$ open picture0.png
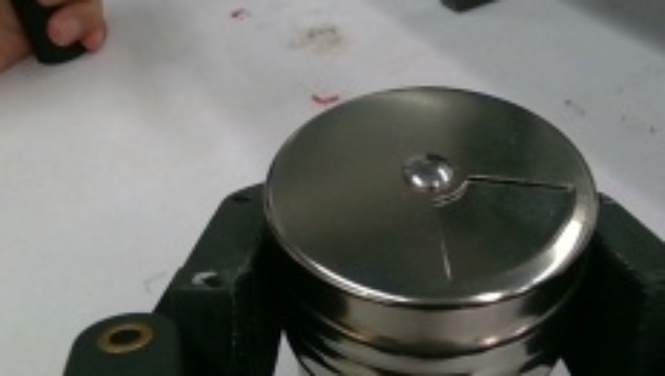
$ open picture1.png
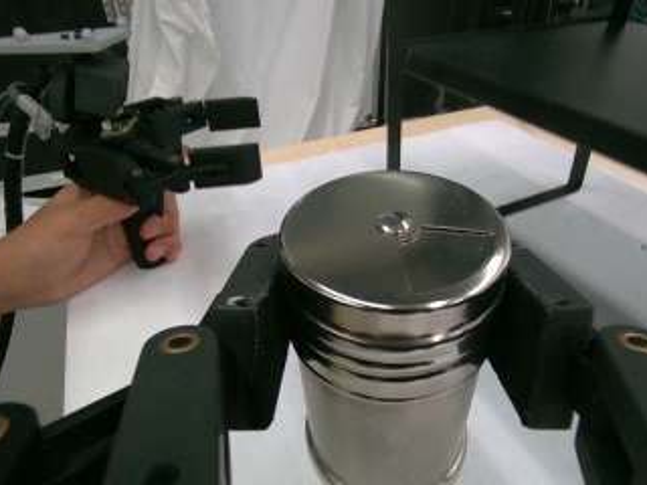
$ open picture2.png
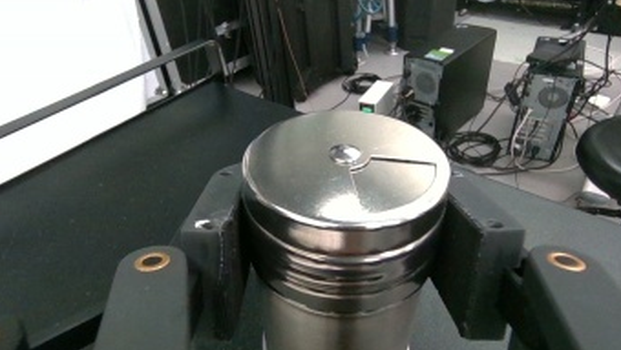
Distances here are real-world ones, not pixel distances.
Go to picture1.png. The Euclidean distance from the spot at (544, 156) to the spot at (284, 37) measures 128.6 cm.
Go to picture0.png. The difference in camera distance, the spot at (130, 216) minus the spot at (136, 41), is -9.6 cm.
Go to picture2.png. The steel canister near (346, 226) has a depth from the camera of 5.8 cm.
